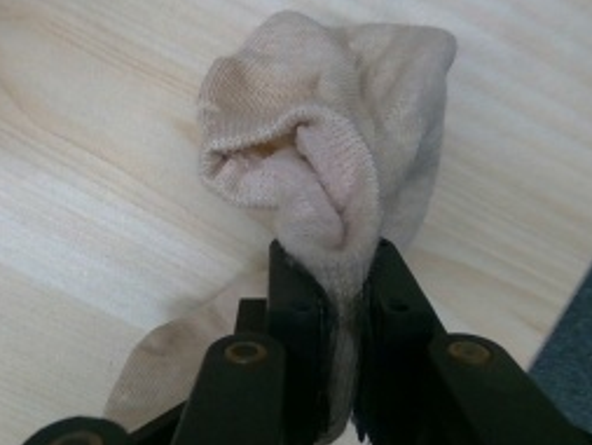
Input: Work out which of the point at (504, 106) and the point at (359, 247) is closer to the camera.
Output: The point at (359, 247)
Input: How far does the point at (480, 144) lie from the point of view of this shot? Roughly is fine. Don't use digits.
Output: Seventeen centimetres
Input: The point at (101, 62): more than 9 centimetres from the lens or not?
Output: Yep
Input: How far off is the point at (129, 204) from the point at (15, 99)? Roughly is fine. Don't use digits.
Output: Five centimetres
Input: Quick one: depth of the point at (15, 99)? Roughly is fine. Don't use digits.
Output: Sixteen centimetres
